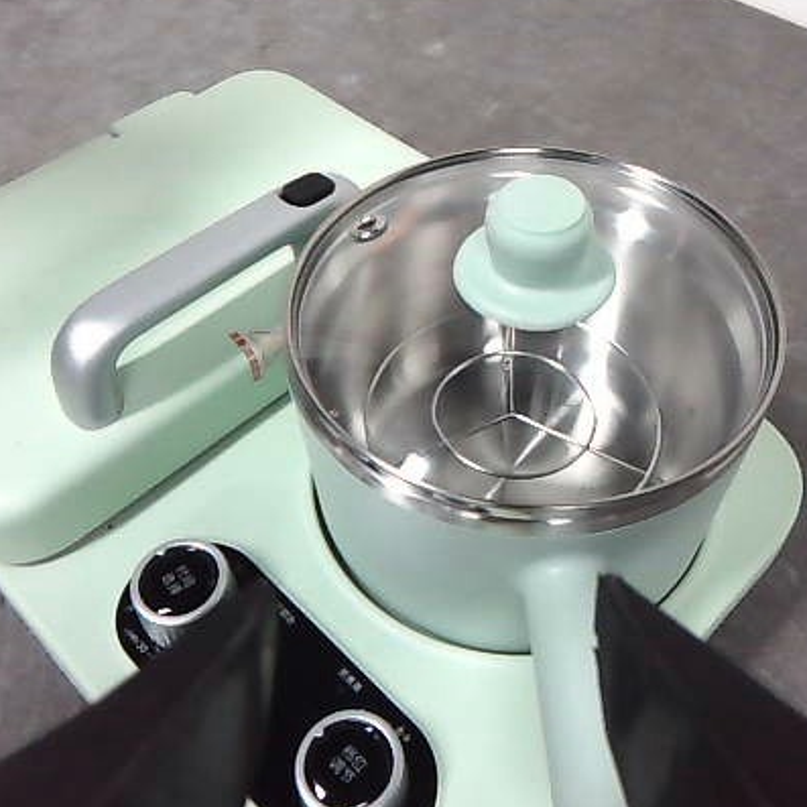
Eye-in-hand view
Query: Imagine arms parked at each side of the frame. Which arm, right or left, would need to stretch less to reach the silver bar handle?
Result: Left.
Query: If the goal is to get the silver bar handle farther from the photo's vertical midline, should I tap its left or right side?
Result: Right.
